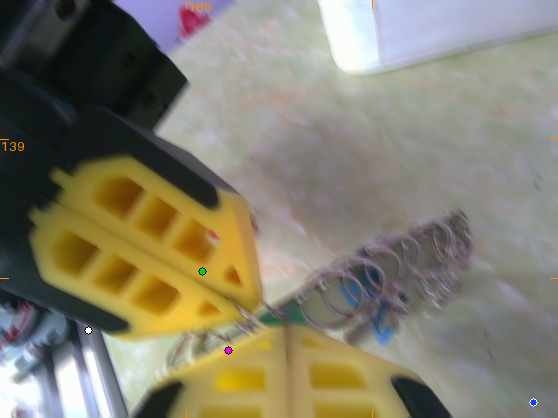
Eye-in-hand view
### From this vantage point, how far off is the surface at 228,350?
7.6 centimetres

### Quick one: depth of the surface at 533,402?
18.0 centimetres

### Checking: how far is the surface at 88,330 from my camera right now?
30.6 centimetres

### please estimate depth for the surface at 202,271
9.8 centimetres

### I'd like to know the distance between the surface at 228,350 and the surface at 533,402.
19.3 centimetres

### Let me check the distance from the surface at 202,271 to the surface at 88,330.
27.4 centimetres

